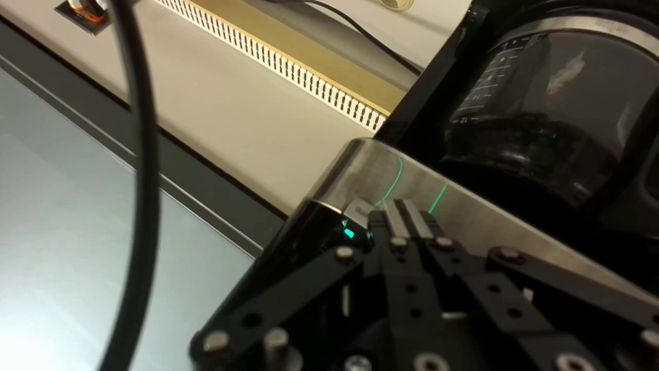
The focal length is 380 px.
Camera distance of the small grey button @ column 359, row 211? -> 0.182 m
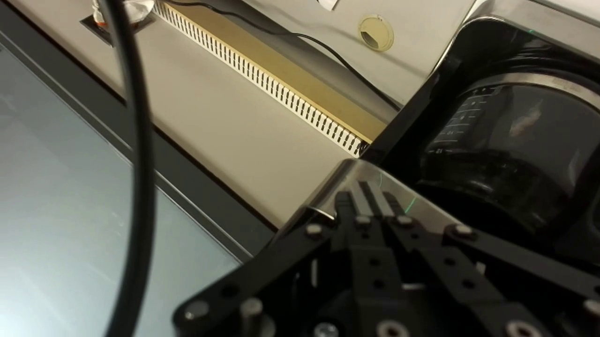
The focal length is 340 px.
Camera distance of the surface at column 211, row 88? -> 0.746 m
